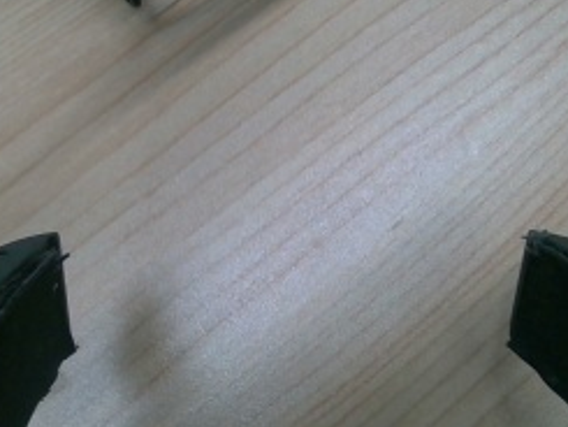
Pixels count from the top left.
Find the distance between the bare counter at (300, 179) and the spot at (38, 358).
2.8 inches.
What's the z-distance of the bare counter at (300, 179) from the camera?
4.9 inches.
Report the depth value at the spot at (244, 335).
4.5 inches.
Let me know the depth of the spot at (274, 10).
5.5 inches.
